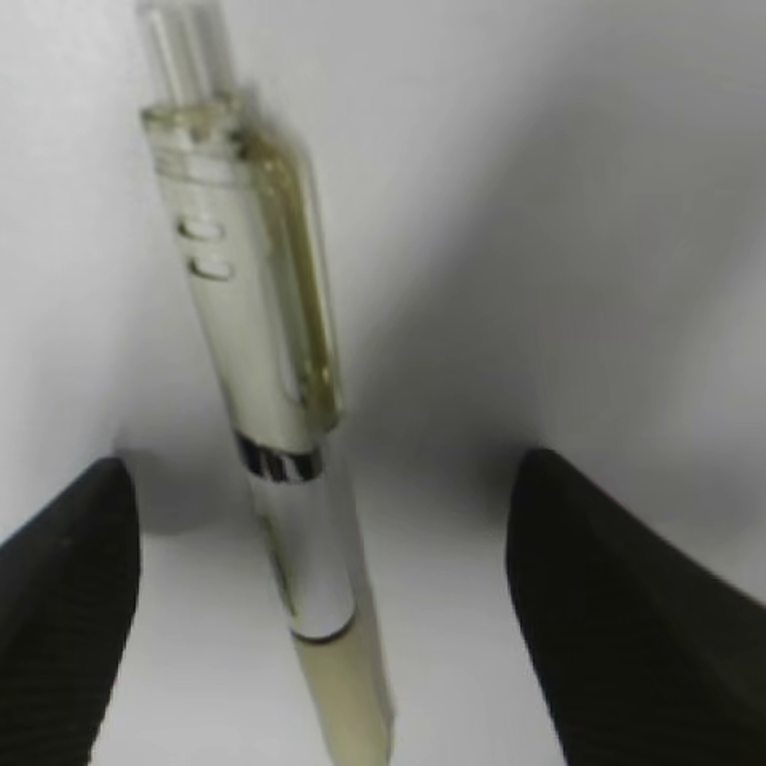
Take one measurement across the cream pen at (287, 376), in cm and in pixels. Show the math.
Real span ≈ 1.6 cm
Endpoints: (221, 395), (338, 363)
Apparent span = √((338 - 221)² + (395 - 363)²) = 121 px
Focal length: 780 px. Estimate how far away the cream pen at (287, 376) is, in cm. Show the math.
Depth = focal length · real span / apparent span = 780 · 1.6 / 121 = 10.3 cm
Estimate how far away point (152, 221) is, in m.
0.098
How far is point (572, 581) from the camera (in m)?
0.097
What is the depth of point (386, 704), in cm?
14.5
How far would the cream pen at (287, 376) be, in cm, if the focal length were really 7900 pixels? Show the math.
Depth = focal length · real span / apparent span = 7900 · 1.6 / 121 = 104.5 cm
